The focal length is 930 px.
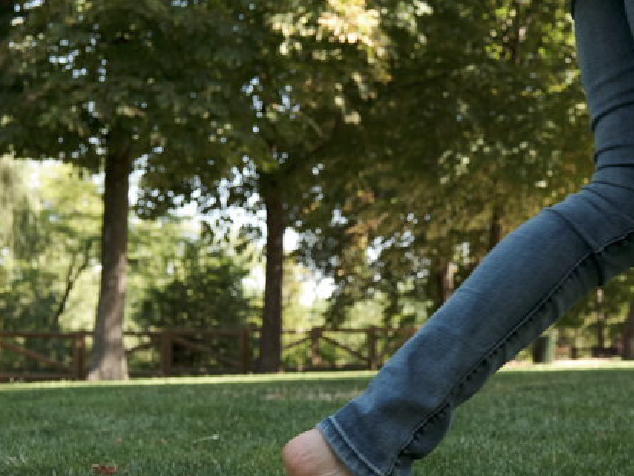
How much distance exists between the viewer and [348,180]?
17619mm

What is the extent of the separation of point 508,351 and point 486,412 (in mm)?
4097

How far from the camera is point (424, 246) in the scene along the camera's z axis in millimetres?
19240

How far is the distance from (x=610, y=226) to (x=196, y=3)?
11.8m

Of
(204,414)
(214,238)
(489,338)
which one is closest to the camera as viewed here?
(489,338)

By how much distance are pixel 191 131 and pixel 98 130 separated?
7.05ft

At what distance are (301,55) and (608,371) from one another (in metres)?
5.77

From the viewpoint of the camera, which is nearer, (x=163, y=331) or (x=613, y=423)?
(x=613, y=423)

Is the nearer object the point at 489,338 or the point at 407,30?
the point at 489,338

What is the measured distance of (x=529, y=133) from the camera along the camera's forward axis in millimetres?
14218

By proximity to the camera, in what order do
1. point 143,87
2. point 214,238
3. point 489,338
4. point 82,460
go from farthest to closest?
1. point 214,238
2. point 143,87
3. point 82,460
4. point 489,338

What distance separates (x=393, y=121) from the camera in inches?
621

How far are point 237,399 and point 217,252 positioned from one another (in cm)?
1620

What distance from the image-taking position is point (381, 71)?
11943 millimetres

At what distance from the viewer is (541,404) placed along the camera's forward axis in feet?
19.9

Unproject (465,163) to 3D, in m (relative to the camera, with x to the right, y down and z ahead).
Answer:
(2.26, -1.14, 14.09)

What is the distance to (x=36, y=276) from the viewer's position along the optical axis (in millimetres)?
35772

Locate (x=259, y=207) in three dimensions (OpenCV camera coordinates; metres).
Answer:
(-1.15, -0.62, 19.65)

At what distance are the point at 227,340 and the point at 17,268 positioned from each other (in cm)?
1647

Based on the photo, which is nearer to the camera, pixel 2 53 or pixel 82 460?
pixel 82 460

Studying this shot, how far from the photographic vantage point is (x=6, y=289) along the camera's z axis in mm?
34886

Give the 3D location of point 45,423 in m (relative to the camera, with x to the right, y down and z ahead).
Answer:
(-1.46, 1.01, 5.27)

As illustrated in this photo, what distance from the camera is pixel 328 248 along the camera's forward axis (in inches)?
951
